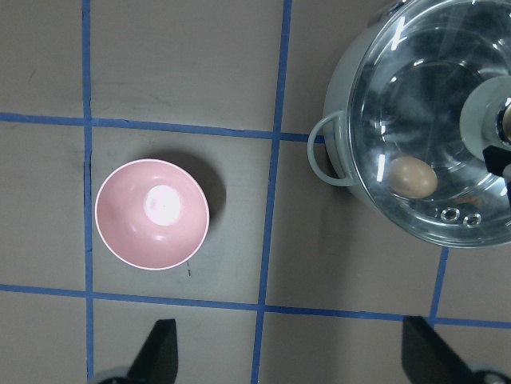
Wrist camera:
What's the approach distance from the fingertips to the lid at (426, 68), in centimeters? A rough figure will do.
25 cm

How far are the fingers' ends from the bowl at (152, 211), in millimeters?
356 mm

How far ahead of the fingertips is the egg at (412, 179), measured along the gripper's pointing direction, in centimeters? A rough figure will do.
25 cm

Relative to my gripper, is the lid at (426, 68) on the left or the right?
Right

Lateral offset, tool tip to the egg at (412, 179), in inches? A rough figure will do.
Right: 6 in

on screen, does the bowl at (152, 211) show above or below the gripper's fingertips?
Above

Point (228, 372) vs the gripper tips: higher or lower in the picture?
Lower

